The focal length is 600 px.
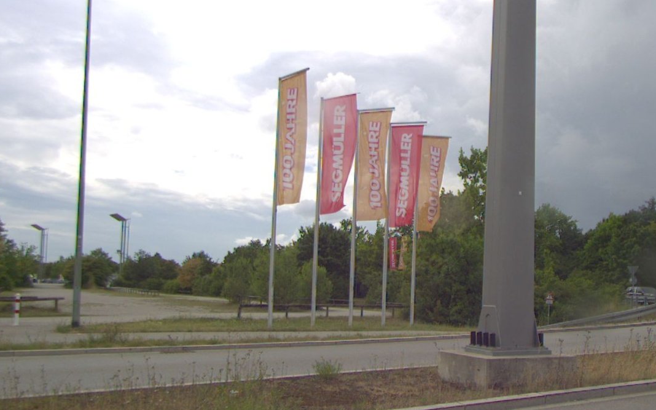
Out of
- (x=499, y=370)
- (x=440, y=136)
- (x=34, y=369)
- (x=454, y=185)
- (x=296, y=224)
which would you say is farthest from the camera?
(x=296, y=224)

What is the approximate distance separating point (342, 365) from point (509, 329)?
2225mm

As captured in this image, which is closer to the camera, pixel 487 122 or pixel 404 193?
pixel 487 122

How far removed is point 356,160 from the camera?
2328cm

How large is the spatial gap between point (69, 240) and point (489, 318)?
11020 mm

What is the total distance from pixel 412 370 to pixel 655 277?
2712 inches

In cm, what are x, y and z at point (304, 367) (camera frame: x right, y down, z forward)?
(-33, 223, 855)

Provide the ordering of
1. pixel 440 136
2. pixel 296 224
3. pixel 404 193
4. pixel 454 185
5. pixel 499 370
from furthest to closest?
1. pixel 296 224
2. pixel 454 185
3. pixel 440 136
4. pixel 404 193
5. pixel 499 370

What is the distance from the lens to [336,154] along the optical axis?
21.4 meters

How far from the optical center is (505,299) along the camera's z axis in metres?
7.47

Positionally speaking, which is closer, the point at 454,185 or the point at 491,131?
the point at 491,131

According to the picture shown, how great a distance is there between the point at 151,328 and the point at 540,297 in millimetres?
28647

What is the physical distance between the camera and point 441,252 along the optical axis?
117ft

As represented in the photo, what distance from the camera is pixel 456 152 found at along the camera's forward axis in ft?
116

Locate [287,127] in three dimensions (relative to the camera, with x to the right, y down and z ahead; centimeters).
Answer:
(-125, -236, 1984)

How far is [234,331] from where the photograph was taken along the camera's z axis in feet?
42.6

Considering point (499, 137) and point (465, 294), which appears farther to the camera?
point (465, 294)

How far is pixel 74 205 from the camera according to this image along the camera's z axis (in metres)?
14.9

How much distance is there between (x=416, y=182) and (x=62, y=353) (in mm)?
18570

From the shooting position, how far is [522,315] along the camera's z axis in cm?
762

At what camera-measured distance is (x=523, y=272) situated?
302 inches

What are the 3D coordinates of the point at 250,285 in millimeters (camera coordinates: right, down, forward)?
(-4821, 4866, 38368)

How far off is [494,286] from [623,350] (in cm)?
350
